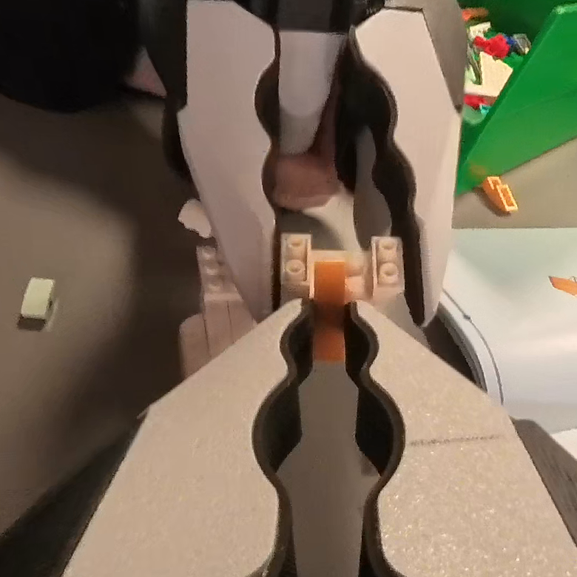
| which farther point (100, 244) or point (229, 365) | point (100, 244) |
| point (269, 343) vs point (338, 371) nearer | point (269, 343) |
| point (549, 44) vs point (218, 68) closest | point (218, 68) |
